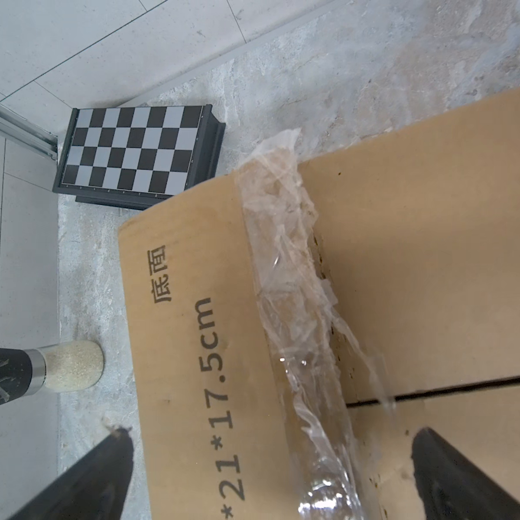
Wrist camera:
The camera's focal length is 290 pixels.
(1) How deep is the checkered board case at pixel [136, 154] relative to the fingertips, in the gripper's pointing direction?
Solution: Around 35.6 cm to go.
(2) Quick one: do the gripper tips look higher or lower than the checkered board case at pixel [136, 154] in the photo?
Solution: In the photo, the gripper tips appear lower than the checkered board case at pixel [136, 154].
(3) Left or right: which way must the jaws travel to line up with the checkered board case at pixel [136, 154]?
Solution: Should be left.
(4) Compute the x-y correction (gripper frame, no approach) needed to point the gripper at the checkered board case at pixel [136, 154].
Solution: You'd move 17.6 cm left and 5.2 cm up.
